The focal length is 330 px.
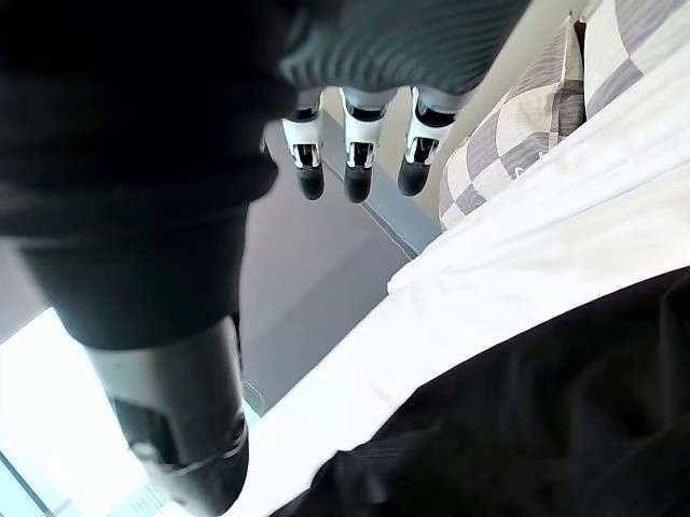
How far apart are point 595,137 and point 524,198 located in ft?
0.344

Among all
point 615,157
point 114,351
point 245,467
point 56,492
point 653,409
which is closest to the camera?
point 114,351

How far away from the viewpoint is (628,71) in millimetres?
476

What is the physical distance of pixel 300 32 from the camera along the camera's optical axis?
6.0 cm

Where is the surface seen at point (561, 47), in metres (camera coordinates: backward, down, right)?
(-0.647, -0.450, 0.452)

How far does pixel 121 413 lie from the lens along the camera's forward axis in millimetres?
68

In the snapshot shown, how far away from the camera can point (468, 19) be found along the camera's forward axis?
2.78 inches

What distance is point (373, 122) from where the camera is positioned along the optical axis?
16.5cm

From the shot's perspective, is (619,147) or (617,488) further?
(619,147)

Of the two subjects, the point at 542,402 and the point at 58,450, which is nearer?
the point at 542,402

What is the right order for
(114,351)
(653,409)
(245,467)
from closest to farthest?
(114,351)
(245,467)
(653,409)

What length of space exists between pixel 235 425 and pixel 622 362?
179 millimetres

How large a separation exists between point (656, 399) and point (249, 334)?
4.881ft

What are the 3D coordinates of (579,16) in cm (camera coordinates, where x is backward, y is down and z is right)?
(-64.7, -51.8, 49.4)

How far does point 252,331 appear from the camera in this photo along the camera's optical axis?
4.945ft

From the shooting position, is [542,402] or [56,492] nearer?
[542,402]

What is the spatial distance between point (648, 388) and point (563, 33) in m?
0.796

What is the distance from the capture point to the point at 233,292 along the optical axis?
70mm

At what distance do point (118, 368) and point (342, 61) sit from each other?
76 millimetres

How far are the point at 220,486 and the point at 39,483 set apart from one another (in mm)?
1748

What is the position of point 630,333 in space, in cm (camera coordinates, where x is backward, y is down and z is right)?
(-16.3, 3.1, 14.8)

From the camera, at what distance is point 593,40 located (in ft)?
1.768

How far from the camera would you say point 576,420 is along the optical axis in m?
0.148
